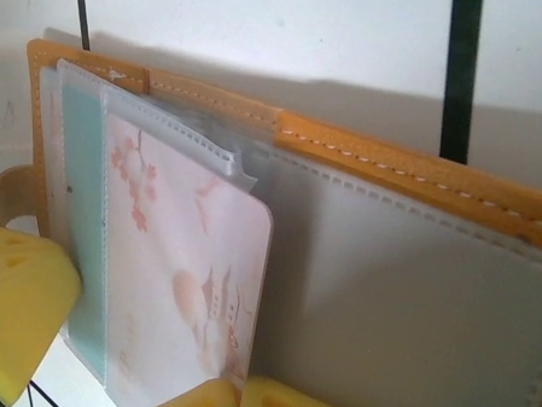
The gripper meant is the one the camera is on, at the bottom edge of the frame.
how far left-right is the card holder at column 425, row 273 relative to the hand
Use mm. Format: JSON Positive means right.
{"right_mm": 26}
